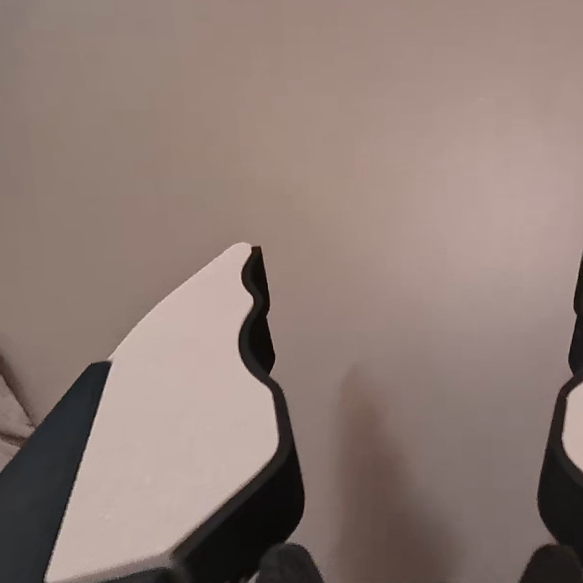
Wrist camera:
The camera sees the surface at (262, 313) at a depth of 106 mm.
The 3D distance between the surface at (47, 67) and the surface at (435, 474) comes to 300 mm.
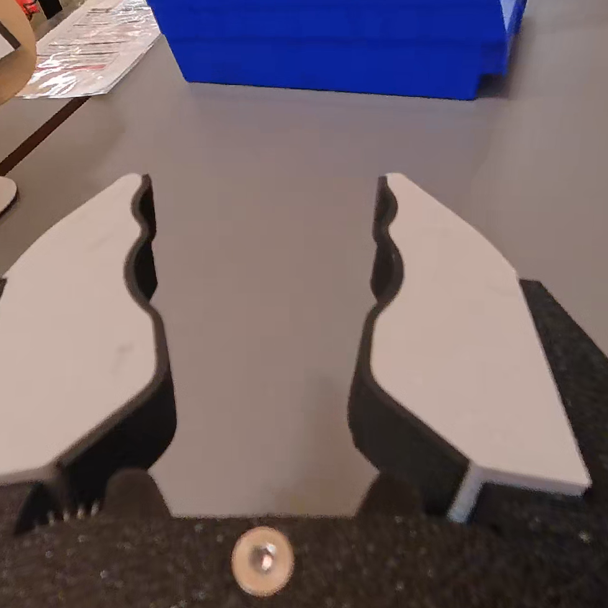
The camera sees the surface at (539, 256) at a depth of 273 mm.
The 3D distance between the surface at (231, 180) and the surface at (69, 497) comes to 304 mm.
